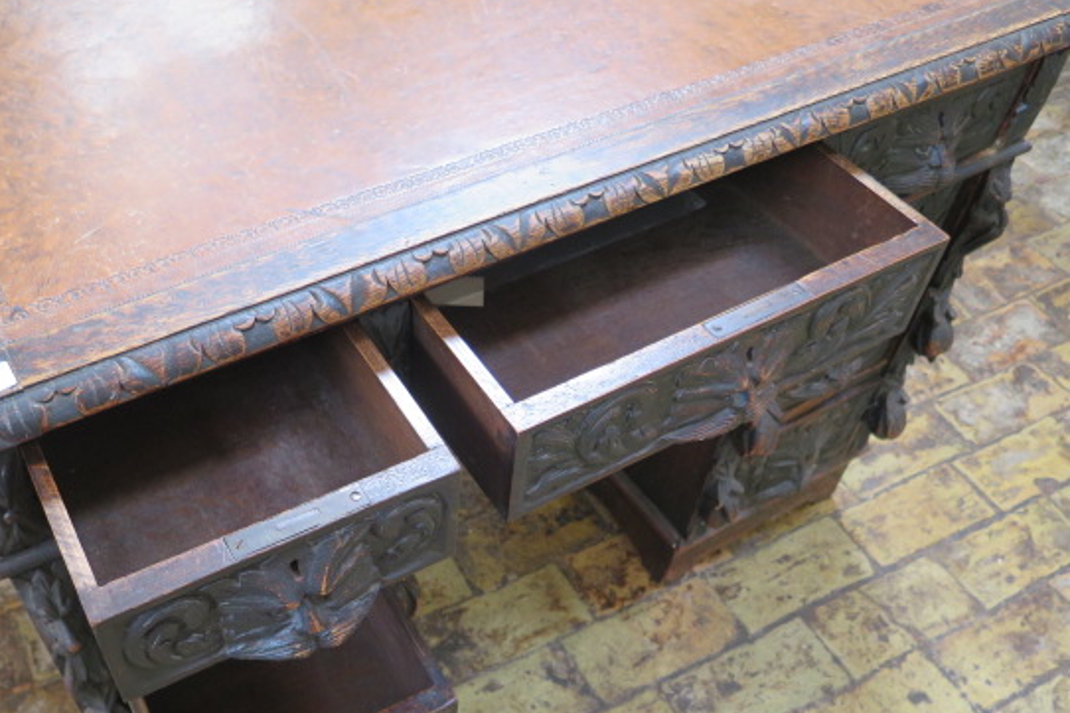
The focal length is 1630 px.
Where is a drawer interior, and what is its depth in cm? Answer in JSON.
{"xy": [672, 271], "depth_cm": 189.4}
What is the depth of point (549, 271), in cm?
189.7
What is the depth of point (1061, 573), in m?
2.322
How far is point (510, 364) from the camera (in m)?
1.812
